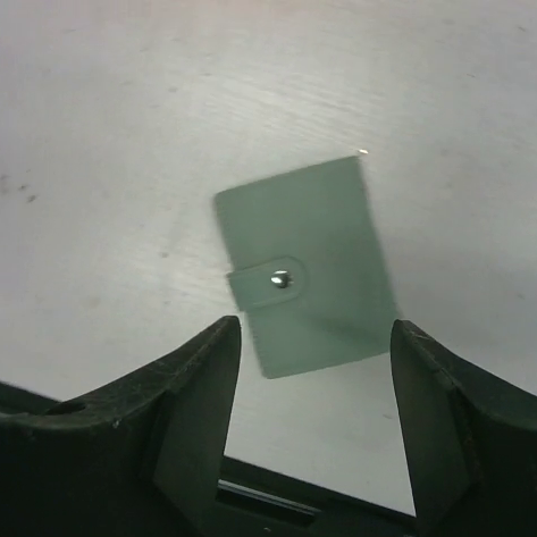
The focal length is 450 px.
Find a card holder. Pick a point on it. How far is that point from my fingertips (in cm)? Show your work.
Where the fingertips would meet: pixel (314, 327), depth ≈ 14.9 cm
Card holder: pixel (309, 267), depth ≈ 24.7 cm
Ahead = object depth − fingertip depth = 24.7 − 14.9 = 9.8 cm
Right of the fingertips ≈ -0.5 cm
Down from the fingertips ≈ -2.1 cm
Straight-line distance = √(ahead² + right² + down²) = √(9.8² + (-0.5)² + (-2.1)²) = 10.0 cm
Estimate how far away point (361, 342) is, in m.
0.252
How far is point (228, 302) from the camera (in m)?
0.253
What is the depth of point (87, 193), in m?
0.247
